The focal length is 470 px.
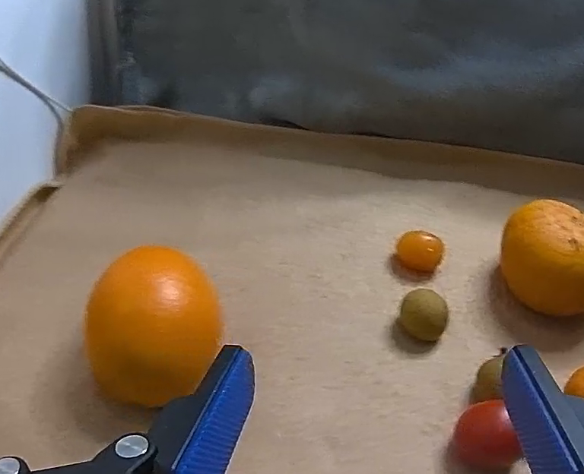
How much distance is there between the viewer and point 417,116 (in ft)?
1.062

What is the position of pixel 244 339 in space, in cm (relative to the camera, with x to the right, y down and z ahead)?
(-2.5, 5.1, 23.0)

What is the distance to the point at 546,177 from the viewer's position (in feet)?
1.084

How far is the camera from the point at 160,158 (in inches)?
13.72

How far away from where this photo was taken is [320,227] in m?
0.294

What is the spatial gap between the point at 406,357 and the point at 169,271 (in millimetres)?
119

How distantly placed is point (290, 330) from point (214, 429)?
0.475 feet

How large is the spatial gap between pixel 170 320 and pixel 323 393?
0.076m

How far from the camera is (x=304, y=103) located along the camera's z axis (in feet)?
1.133

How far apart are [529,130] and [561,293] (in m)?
0.155

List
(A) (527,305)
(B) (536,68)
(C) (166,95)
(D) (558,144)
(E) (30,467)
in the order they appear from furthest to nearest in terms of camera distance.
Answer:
(C) (166,95) > (D) (558,144) > (B) (536,68) > (A) (527,305) > (E) (30,467)

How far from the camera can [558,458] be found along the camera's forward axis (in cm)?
6.6

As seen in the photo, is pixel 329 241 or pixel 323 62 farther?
pixel 323 62

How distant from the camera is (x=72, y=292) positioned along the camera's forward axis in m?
0.248

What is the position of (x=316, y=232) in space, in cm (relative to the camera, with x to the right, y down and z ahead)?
(1.5, -0.3, 29.0)

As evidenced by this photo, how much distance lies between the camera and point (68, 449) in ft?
0.577

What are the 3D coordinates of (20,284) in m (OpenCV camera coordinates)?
(-0.167, 0.029, 0.249)

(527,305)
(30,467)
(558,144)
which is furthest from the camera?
(558,144)

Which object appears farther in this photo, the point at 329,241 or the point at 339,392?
the point at 329,241

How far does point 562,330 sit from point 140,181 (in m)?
0.295

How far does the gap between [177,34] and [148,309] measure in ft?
0.820

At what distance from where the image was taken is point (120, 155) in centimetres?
35.0
